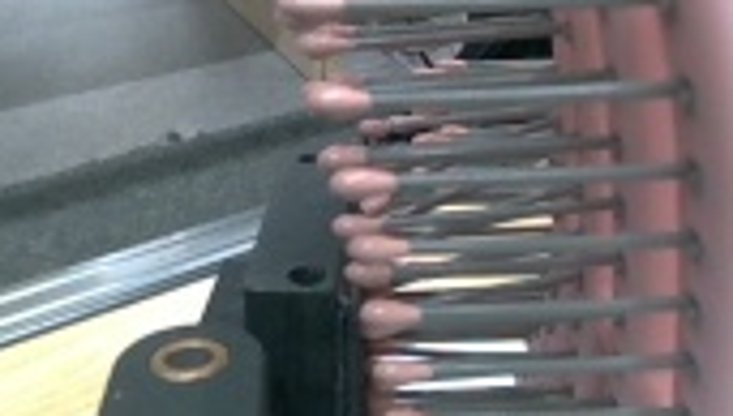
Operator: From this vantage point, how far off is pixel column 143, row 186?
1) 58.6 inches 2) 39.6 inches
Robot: 1)
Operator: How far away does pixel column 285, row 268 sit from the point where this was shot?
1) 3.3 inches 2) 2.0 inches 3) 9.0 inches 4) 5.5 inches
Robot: 1)
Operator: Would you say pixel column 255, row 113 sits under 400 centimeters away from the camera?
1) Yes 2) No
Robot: 1)
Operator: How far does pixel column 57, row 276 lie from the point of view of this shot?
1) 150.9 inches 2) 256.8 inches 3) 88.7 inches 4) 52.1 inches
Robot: 4)
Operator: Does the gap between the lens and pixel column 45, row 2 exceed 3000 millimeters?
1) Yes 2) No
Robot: 2)
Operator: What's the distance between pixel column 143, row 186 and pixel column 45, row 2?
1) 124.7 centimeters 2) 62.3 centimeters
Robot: 2)
